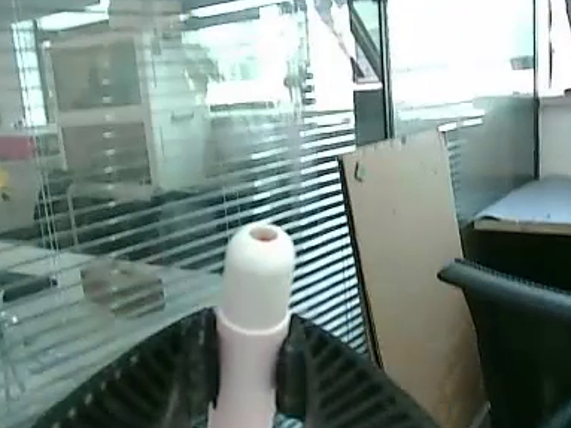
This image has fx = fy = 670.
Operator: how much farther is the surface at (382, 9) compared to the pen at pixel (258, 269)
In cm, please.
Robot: Subtracting the depth of the pen at pixel (258, 269) from that of the surface at (382, 9) gives 109.0cm.
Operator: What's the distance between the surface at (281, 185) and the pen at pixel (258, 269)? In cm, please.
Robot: The straight-line distance between the surface at (281, 185) and the pen at pixel (258, 269) is 94.1cm.
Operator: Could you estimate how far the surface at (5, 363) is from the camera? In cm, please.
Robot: The distance from the camera to the surface at (5, 363) is 74.2cm.
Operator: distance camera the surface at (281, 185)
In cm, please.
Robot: Relative to the camera, the surface at (281, 185) sits at a depth of 105.8cm.
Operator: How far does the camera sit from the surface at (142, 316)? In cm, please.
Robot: The distance from the camera to the surface at (142, 316) is 88.1cm.
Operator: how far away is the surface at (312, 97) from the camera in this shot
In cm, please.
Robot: Measured from the camera, the surface at (312, 97) is 109.5cm away.
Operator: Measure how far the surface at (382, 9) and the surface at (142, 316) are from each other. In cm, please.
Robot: The distance of the surface at (382, 9) from the surface at (142, 316) is about 69.9cm.
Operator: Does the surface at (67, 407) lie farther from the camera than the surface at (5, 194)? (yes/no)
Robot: No.
